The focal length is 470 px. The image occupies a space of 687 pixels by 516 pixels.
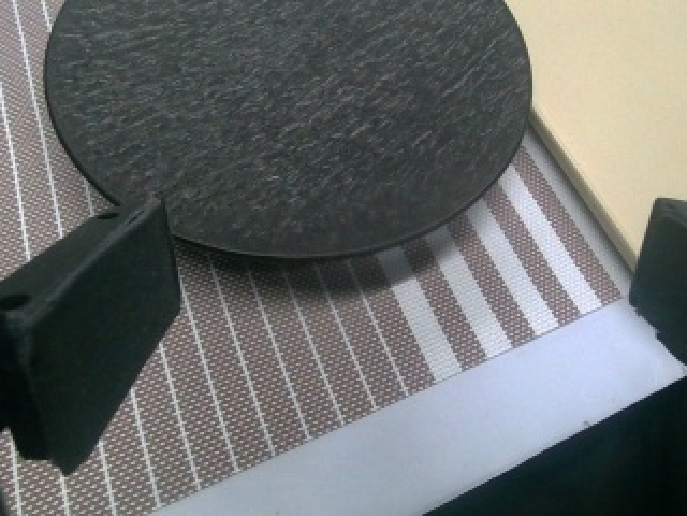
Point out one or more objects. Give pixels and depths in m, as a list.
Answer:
- round dark slate plate (288, 119): 0.198 m
- striped placemat (275, 366): 0.165 m

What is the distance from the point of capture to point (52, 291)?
0.199ft

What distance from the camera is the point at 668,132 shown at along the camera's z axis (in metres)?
0.217

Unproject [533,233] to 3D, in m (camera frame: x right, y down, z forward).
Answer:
(0.082, -0.011, 0.195)

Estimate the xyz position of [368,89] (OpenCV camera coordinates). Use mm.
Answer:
(11, -75, 206)

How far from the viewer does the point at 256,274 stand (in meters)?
0.179

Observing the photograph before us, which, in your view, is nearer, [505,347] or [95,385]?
[95,385]

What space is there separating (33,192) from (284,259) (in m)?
0.106

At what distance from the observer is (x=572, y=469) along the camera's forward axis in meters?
0.157

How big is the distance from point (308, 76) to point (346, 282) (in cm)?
9.7

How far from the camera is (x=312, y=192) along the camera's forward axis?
17.8 centimetres

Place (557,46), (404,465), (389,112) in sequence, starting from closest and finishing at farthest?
1. (404,465)
2. (389,112)
3. (557,46)

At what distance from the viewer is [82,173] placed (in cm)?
17.4

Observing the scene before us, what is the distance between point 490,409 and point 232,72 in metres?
0.176

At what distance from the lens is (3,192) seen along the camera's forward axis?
185mm

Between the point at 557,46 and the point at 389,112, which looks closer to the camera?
the point at 389,112

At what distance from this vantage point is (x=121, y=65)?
0.201 meters

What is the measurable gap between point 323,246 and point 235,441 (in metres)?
0.071
